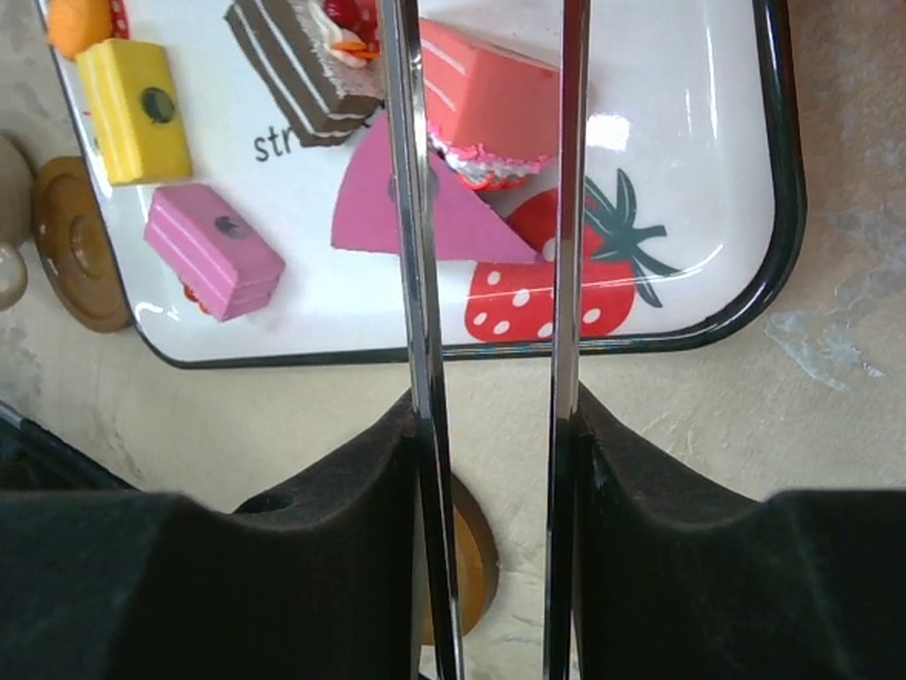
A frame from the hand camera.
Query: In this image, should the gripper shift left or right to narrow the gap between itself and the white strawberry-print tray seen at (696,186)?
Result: right
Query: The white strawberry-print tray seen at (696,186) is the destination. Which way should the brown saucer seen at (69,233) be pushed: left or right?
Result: right
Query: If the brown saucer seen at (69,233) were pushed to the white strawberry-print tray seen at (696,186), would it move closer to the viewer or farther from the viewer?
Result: closer
